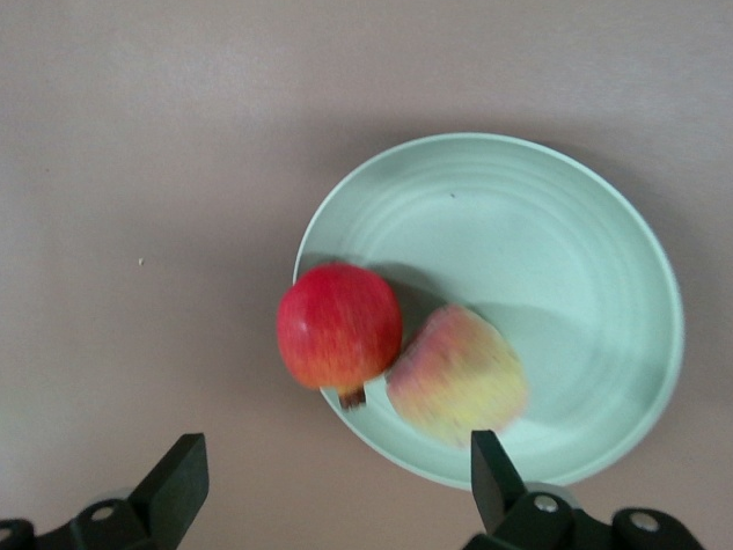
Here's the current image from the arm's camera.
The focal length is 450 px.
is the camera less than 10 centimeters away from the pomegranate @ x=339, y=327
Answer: nope
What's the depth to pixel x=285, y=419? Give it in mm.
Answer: 373 millimeters
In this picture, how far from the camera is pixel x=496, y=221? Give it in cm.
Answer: 25.8 centimeters
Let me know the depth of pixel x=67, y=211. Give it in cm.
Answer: 40.7 centimeters
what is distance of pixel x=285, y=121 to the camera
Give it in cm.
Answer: 29.9 centimeters
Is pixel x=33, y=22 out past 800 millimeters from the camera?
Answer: nope
